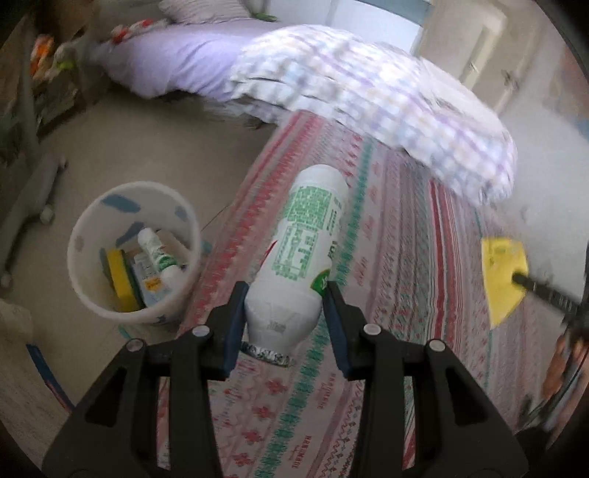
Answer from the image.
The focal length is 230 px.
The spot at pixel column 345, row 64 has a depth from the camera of 40.4 centimetres.
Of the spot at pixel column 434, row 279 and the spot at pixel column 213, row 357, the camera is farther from the spot at pixel column 434, row 279.
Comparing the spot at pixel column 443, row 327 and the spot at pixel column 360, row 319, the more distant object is the spot at pixel column 443, row 327.
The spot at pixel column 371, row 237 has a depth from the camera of 31.7 centimetres.
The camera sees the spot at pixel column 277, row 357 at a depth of 9.1 centimetres.
